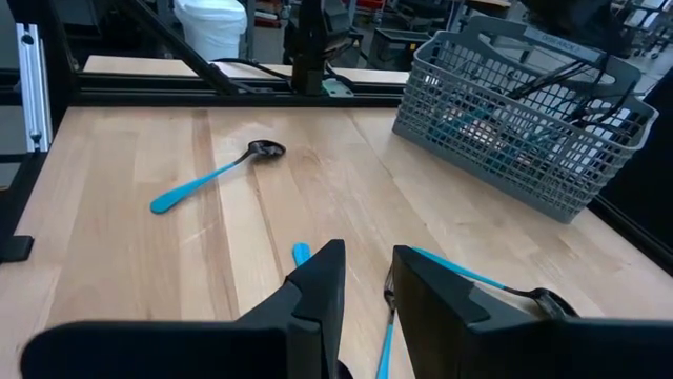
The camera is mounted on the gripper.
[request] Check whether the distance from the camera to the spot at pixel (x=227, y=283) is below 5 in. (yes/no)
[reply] no
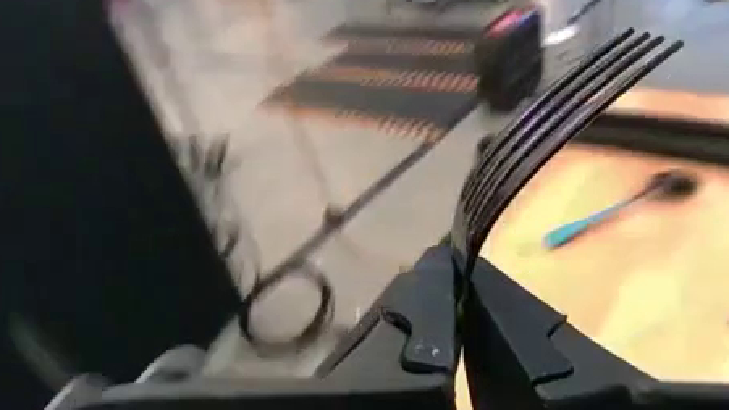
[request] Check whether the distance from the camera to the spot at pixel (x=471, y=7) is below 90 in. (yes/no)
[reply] no
